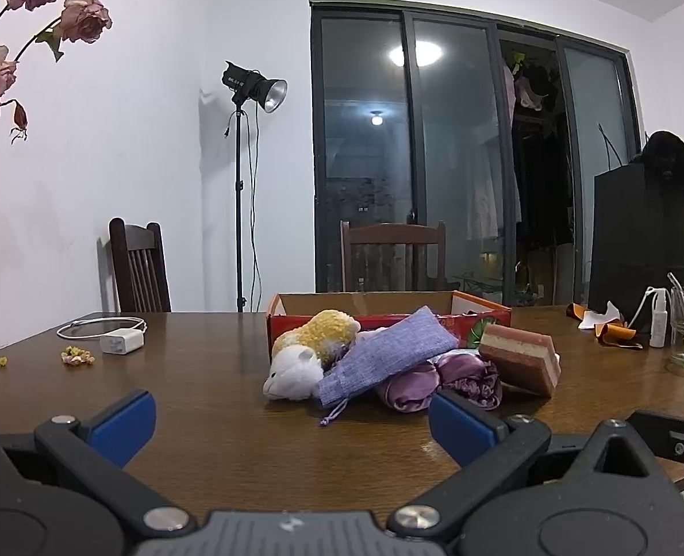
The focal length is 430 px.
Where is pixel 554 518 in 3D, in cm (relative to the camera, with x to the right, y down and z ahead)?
(3.6, 3.8, 5.5)

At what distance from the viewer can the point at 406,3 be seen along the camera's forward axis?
217.2 cm

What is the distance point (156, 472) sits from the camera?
0.886 ft

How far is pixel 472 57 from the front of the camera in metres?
2.353

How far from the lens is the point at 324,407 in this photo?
391mm

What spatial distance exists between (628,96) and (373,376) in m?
3.211

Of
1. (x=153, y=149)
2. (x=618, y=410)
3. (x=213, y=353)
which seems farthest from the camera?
(x=153, y=149)

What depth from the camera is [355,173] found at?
2374 mm

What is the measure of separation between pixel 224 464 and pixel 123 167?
1092 millimetres

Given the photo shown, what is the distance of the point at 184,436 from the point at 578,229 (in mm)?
2758

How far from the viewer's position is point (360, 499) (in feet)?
0.831

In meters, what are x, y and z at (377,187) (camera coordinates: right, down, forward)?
(0.208, -0.509, 2.397)

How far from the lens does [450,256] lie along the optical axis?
249.2 cm

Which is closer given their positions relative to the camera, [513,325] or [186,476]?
[186,476]

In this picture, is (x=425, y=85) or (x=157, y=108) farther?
(x=425, y=85)

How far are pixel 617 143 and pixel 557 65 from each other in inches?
26.46

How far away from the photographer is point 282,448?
0.324m

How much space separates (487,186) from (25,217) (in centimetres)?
237.0

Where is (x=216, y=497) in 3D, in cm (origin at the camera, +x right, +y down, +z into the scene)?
(-8.0, 14.5, 24.7)

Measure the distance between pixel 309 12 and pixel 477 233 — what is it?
63.86 inches

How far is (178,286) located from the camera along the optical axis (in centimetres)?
172.1

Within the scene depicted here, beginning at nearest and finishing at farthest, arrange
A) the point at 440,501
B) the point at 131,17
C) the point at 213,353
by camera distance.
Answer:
the point at 440,501, the point at 213,353, the point at 131,17
